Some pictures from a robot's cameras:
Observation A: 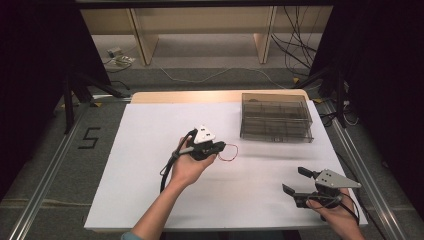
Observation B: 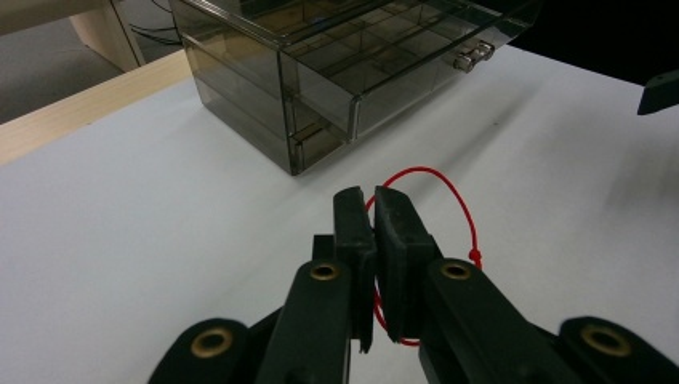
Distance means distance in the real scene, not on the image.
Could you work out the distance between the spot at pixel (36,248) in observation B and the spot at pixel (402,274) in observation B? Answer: They're about 0.265m apart.
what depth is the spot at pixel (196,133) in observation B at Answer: Roughly 0.309m from the viewpoint.
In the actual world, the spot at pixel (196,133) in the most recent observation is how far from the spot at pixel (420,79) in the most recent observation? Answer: Looks like 0.204m.
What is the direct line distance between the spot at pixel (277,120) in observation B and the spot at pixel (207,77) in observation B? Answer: 0.094m
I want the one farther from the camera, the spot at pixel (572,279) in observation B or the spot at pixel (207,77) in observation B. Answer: The spot at pixel (207,77) in observation B.
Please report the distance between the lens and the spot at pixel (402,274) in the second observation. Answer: That's 0.076m.
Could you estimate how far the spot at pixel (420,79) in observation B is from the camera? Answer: Its depth is about 0.209m.
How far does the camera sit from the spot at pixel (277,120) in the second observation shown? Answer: I'd say 0.239m.
